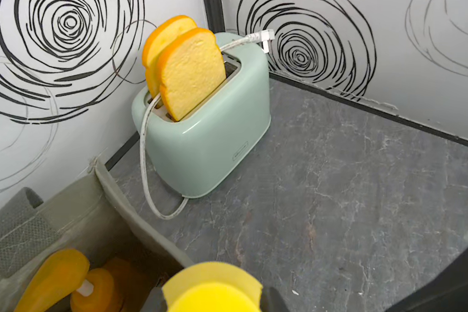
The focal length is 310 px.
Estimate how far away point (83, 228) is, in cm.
22.6
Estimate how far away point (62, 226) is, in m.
0.21
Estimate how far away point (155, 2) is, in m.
0.60
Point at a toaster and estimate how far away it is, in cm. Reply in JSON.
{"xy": [198, 147], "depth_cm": 43.1}
